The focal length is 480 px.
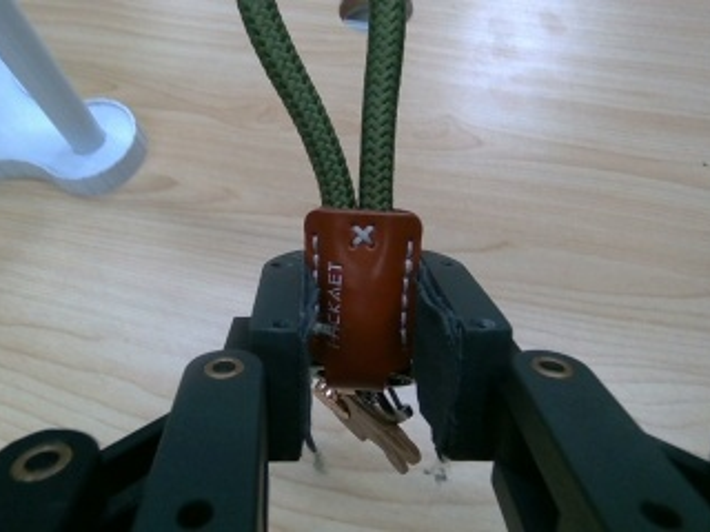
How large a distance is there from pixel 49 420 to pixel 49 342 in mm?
38

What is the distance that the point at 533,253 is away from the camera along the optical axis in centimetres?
24.5

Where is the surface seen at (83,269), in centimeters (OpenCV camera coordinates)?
(-14.3, 0.2, 24.3)

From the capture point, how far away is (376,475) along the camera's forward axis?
0.202m

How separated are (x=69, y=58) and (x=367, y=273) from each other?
328 millimetres

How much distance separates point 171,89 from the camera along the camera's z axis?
0.296 metres

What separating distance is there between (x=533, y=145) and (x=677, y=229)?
0.269 feet

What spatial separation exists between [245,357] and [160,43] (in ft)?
1.033

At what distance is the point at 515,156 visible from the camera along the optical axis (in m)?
0.270

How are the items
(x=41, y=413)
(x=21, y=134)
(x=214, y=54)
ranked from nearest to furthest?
(x=41, y=413), (x=21, y=134), (x=214, y=54)

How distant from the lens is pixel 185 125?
0.930 feet

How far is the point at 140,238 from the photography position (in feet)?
0.822

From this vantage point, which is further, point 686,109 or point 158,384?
point 686,109

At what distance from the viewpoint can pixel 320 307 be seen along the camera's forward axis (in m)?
0.090

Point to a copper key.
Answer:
(373, 422)

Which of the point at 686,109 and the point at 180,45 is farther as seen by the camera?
the point at 180,45

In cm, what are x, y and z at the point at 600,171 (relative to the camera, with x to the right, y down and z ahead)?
(13.0, -5.0, 26.5)

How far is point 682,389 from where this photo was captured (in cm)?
21.7
